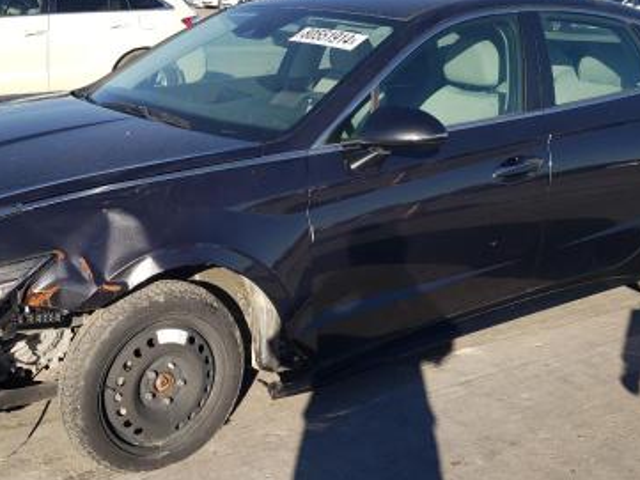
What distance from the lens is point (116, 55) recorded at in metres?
10.3

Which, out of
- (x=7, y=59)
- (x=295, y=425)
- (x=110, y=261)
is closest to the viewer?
(x=110, y=261)

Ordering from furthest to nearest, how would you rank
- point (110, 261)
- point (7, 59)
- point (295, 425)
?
point (7, 59)
point (295, 425)
point (110, 261)

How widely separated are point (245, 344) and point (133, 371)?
0.52m

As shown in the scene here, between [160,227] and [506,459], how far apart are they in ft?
5.25

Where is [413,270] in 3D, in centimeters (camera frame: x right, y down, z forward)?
(38, 12, 374)

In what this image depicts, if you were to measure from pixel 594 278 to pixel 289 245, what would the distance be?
1.90m

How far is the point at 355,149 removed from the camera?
11.6ft

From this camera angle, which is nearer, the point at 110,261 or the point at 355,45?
the point at 110,261

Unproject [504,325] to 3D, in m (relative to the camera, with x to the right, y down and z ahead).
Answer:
(0.96, 0.44, 4.88)

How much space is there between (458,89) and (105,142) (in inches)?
60.3

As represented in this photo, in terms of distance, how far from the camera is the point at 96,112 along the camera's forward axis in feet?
13.2

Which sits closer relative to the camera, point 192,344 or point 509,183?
point 192,344

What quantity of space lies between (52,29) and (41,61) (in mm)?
369

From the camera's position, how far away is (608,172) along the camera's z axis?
4356mm

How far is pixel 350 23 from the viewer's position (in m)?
4.03

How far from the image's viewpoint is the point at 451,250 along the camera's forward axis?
3.84 metres

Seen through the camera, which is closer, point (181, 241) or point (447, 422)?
point (181, 241)

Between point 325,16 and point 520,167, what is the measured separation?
3.63ft

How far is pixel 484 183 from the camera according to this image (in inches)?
153

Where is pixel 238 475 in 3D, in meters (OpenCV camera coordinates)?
(-0.30, 0.86, 3.36)

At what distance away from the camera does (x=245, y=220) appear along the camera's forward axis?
10.7 feet

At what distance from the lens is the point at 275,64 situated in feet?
13.3
